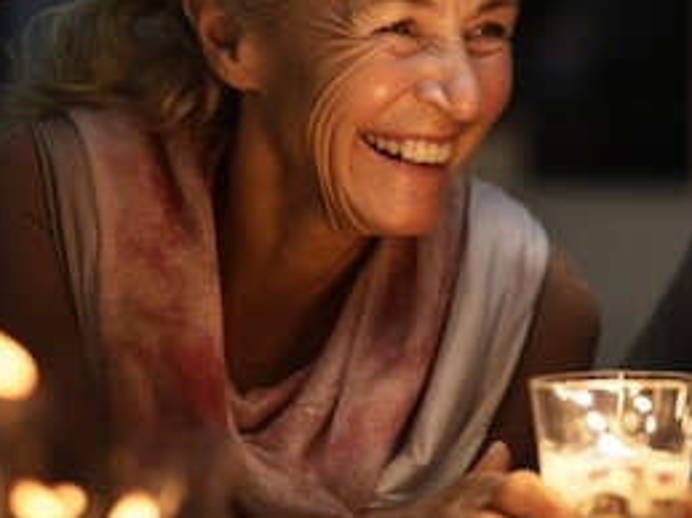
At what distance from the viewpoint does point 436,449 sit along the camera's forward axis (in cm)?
225

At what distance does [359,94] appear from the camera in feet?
7.41

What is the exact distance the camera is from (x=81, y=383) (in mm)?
2272

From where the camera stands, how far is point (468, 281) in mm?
2340

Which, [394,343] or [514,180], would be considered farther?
[514,180]

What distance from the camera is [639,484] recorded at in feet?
5.73

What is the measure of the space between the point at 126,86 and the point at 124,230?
0.22 meters

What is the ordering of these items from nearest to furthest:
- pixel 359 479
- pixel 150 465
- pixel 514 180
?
pixel 150 465 → pixel 359 479 → pixel 514 180

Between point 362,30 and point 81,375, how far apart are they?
470mm

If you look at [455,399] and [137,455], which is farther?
[455,399]

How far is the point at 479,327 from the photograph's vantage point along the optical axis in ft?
7.62

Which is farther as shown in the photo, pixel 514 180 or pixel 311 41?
pixel 514 180

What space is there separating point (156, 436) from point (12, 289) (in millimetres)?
235

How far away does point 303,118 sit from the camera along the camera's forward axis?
2.32 meters

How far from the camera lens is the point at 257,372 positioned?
7.65 ft

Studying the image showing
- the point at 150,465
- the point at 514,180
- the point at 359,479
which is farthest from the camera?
the point at 514,180

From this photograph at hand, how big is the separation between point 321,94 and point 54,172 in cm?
30

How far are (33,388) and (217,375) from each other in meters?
0.50

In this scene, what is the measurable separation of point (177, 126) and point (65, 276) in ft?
0.74

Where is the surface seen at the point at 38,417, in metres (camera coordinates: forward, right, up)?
(1.71, -0.24, -0.13)

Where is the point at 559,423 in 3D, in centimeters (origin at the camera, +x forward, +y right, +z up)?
(178, 18, -14)

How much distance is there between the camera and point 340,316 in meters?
2.35

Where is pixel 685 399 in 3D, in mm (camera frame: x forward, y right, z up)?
(1782, 286, -119)
